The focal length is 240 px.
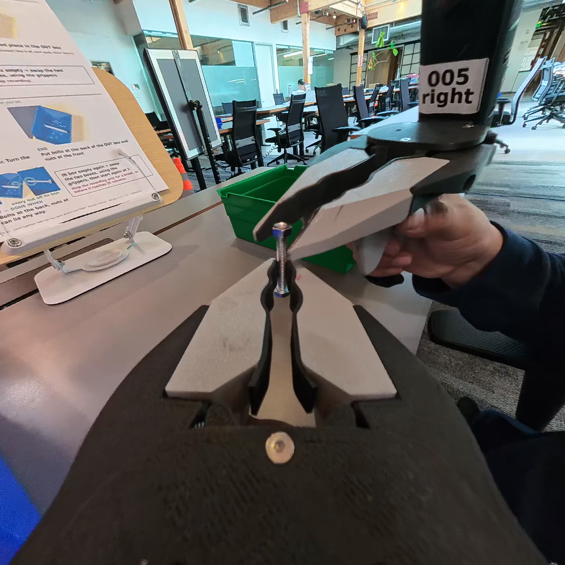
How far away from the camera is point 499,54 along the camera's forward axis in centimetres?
12.7

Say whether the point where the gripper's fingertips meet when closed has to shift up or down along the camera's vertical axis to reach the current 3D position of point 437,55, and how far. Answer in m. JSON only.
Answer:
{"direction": "up", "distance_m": 0.122}

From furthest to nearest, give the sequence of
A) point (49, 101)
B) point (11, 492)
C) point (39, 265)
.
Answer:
point (39, 265), point (49, 101), point (11, 492)

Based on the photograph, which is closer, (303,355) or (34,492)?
(303,355)

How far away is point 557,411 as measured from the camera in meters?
0.361

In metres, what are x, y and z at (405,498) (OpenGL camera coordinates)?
(0.022, -0.039, -0.043)

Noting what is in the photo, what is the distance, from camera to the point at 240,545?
0.125ft

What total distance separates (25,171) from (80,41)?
7.423m

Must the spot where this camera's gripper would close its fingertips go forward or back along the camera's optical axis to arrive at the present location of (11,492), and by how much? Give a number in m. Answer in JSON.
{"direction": "forward", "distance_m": 0.023}

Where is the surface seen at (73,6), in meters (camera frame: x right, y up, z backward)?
(-4.017, 5.288, -4.548)

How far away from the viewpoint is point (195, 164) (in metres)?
3.010

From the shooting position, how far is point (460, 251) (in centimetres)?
18.5

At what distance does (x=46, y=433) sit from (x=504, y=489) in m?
0.438

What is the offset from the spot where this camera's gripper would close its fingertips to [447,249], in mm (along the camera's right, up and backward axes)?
(128, 11, -31)

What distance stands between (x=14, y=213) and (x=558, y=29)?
9065 millimetres

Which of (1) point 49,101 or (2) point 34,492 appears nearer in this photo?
(2) point 34,492

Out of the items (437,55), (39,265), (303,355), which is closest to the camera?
(303,355)

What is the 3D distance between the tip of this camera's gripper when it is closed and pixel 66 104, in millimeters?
464

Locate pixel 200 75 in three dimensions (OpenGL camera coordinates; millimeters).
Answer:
(-312, 788, -903)

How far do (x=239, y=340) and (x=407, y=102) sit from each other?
15.809ft

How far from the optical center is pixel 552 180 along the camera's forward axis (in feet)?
8.222

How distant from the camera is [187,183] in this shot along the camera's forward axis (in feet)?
6.330

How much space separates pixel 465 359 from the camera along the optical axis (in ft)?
3.438

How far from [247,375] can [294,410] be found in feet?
0.596

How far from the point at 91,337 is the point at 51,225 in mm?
163

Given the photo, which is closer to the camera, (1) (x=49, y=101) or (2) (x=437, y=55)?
(2) (x=437, y=55)

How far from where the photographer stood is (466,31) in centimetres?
12.7
